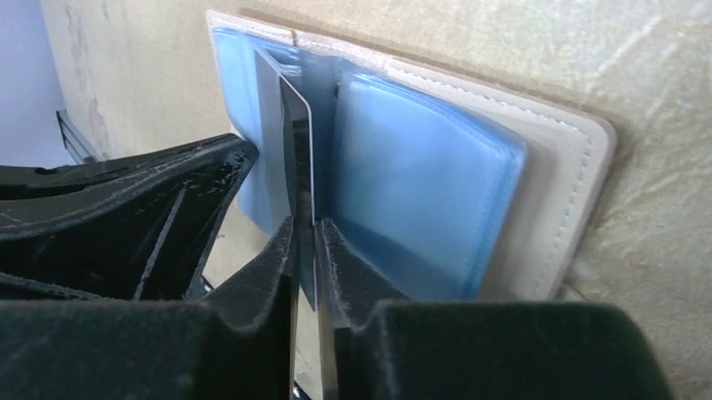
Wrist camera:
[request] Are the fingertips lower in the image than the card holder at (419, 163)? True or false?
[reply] true
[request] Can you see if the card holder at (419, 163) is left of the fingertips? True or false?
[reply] false
